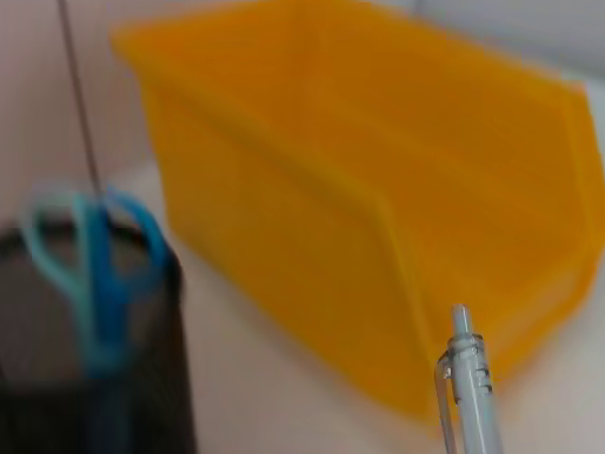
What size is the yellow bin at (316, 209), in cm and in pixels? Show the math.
Physical span ≈ 23.6 cm
Edge pixels: (209, 9), (560, 323)
Apparent span = sqrt((560 - 209)^2 + (323 - 9)^2) = 471 px
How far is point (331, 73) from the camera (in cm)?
42.8
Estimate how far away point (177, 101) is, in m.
0.327
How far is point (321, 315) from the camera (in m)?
0.329
